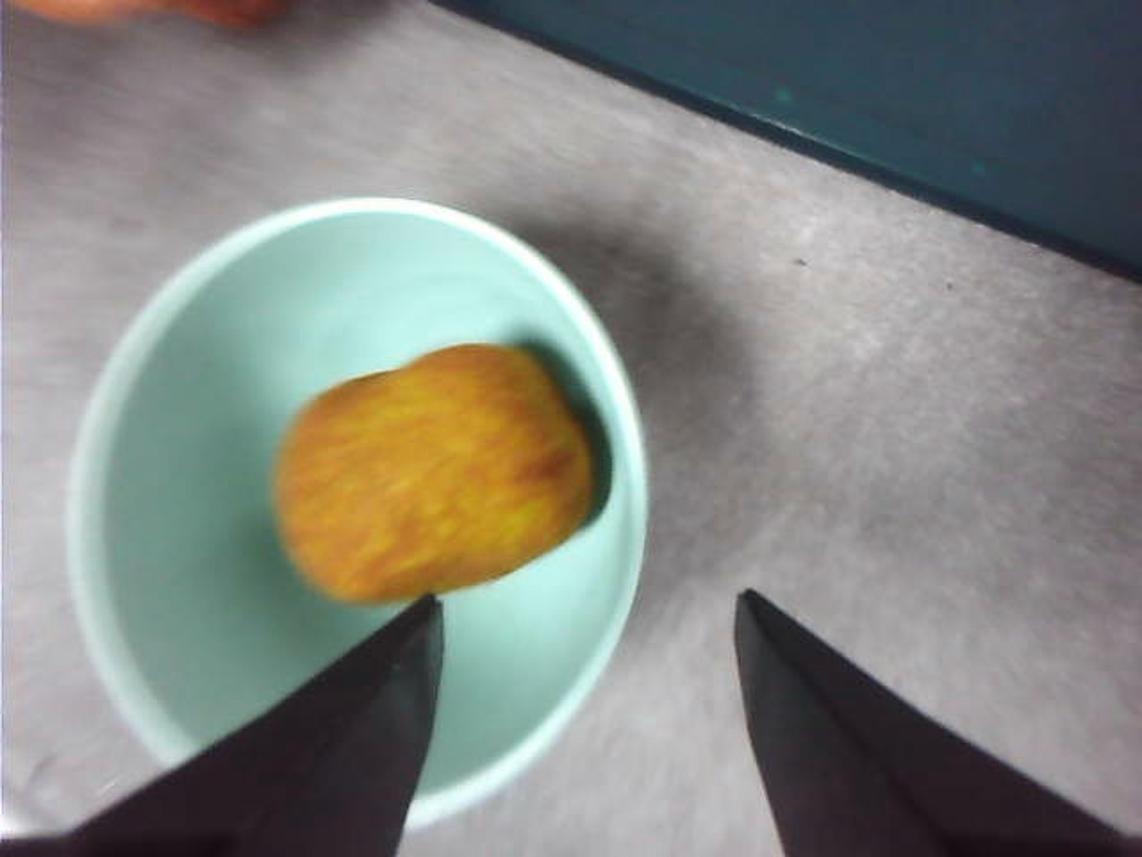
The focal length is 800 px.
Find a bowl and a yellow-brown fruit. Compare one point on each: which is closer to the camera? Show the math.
Bowl: at (197, 447), depth ≈ 18.8 cm
Yellow-brown fruit: at (434, 470), depth ≈ 16.2 cm
Depths: 16.2 < 18.8
Answer: yellow-brown fruit
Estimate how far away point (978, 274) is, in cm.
18.7
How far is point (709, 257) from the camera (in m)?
0.20
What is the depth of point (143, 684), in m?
0.17
